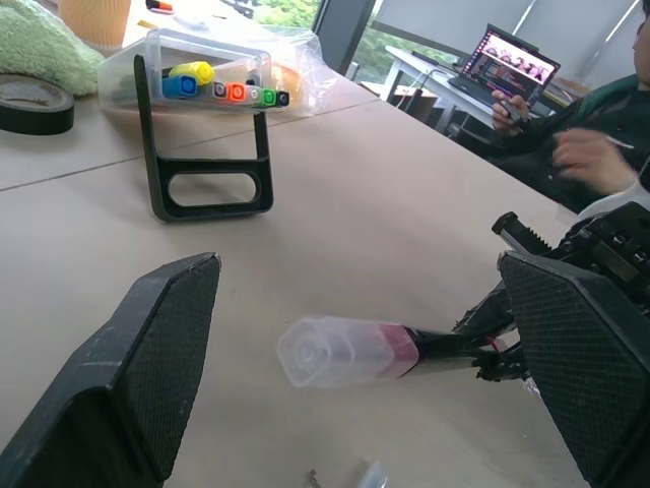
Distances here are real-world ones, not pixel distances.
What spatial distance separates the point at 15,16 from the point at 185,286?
285 millimetres

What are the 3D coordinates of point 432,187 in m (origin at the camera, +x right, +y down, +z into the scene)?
(0.113, -0.063, 0.427)

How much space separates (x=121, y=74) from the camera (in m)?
0.253

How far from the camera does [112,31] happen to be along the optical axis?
1.177ft

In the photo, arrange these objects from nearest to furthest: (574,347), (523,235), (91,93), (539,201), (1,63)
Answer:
1. (574,347)
2. (523,235)
3. (1,63)
4. (91,93)
5. (539,201)

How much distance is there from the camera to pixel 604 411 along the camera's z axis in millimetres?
64

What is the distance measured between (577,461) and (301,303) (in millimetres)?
163

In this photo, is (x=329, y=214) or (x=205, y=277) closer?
(x=205, y=277)

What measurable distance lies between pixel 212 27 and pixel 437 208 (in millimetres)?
399

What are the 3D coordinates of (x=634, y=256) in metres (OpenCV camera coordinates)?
(0.126, 0.004, 0.161)

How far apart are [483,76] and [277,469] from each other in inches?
56.61

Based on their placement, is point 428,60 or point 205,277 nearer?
point 205,277

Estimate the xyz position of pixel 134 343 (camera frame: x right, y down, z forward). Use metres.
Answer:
(-0.029, 0.014, 0.060)

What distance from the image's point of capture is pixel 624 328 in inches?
2.47

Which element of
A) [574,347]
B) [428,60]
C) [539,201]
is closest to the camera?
[574,347]

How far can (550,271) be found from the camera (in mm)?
80

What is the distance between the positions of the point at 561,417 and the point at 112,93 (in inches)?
12.03

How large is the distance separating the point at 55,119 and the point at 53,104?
0.043 ft

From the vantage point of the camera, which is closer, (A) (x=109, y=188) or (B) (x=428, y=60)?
(A) (x=109, y=188)

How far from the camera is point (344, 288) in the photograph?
24.7 centimetres

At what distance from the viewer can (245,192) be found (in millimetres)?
281

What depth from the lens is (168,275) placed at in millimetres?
76

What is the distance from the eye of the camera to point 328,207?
31.2cm
